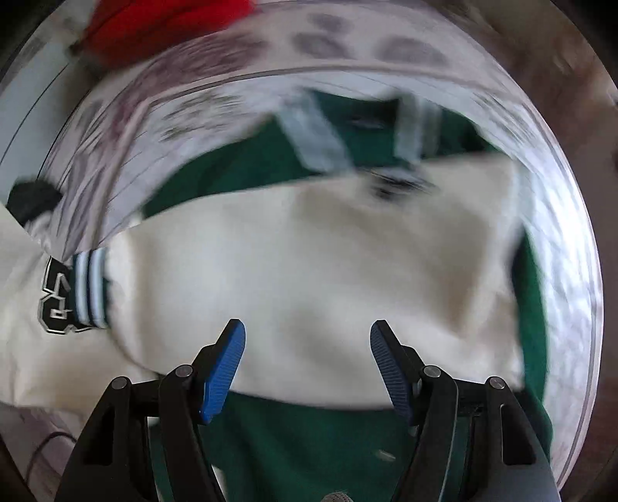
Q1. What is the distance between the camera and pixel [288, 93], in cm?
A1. 27.2

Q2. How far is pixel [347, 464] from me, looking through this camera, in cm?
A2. 13.8

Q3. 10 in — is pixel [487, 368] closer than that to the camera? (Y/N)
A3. Y

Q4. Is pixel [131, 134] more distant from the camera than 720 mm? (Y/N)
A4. N

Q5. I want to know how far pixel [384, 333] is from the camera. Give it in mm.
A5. 98

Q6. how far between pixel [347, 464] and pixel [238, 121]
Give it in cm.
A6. 39.1

